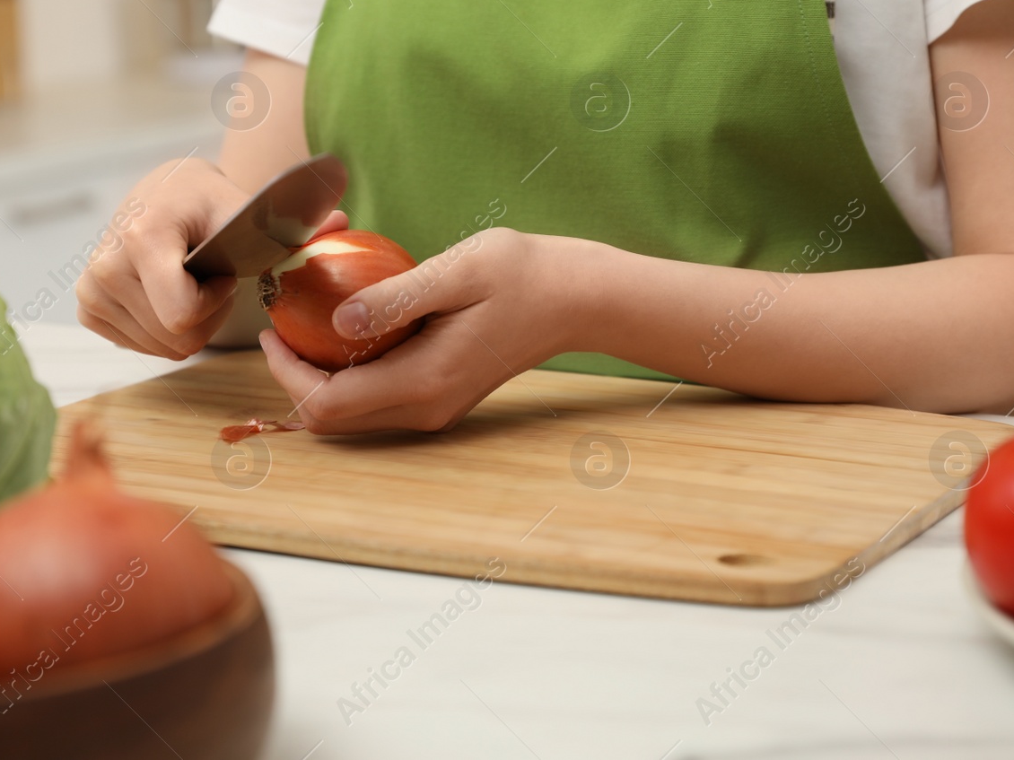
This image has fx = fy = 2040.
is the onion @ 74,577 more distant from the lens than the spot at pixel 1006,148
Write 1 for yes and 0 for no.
0
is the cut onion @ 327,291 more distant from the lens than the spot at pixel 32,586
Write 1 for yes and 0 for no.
1
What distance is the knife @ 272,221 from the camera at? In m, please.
0.921 m
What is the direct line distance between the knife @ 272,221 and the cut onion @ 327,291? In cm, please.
5.3 cm
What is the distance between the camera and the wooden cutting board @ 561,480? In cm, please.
87.9 cm
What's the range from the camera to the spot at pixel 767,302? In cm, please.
100.4 cm
